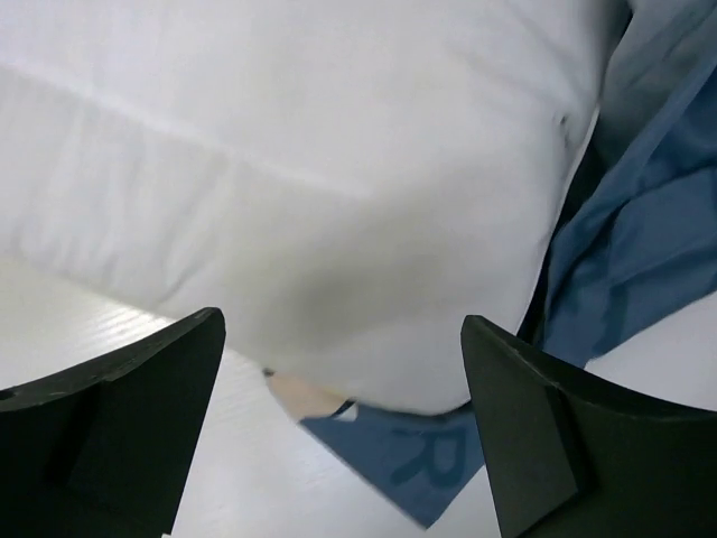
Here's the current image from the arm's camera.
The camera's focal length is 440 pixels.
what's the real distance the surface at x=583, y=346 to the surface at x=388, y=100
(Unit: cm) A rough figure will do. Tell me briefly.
Around 21 cm.
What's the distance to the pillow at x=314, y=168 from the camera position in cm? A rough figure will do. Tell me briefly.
Around 21 cm.
